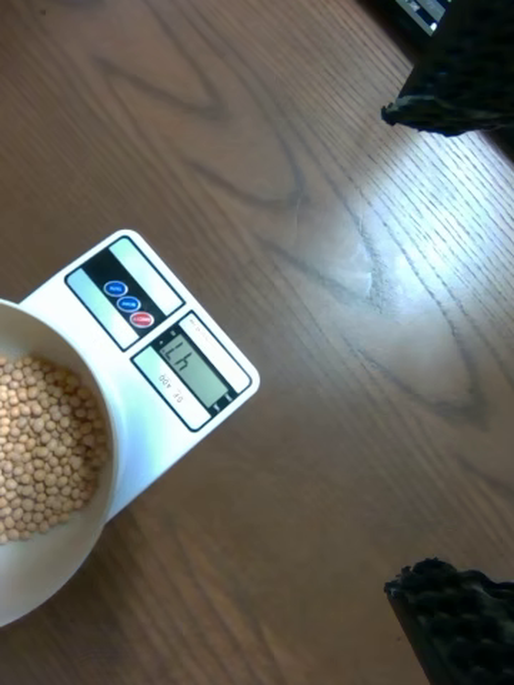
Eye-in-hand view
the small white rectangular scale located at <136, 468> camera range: 30.6 cm
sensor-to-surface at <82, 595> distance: 31.5 cm
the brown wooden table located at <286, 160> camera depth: 35.8 cm
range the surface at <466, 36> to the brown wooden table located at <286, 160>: 30.2 cm
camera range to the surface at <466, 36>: 7.1 cm
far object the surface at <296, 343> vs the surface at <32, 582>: the surface at <296, 343>
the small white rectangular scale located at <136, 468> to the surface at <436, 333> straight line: 23.5 cm
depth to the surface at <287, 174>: 35.6 cm
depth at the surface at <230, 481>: 32.8 cm
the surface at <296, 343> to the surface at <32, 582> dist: 21.8 cm
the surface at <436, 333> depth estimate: 34.6 cm
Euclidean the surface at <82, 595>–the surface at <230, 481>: 12.7 cm
